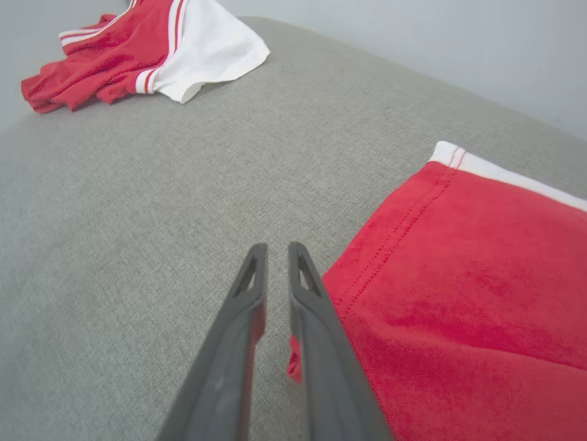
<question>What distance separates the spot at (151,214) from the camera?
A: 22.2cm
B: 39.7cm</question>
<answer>A: 22.2cm</answer>
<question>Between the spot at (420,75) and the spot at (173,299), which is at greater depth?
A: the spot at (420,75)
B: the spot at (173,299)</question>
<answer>A: the spot at (420,75)</answer>
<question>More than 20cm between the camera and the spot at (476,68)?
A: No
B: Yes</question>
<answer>B: Yes</answer>
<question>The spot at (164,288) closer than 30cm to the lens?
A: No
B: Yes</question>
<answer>B: Yes</answer>
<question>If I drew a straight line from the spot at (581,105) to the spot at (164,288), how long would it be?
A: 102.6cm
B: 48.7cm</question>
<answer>B: 48.7cm</answer>
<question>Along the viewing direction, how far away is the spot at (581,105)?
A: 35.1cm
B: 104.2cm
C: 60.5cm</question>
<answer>A: 35.1cm</answer>
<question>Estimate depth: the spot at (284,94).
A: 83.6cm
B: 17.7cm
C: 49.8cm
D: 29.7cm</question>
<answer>D: 29.7cm</answer>
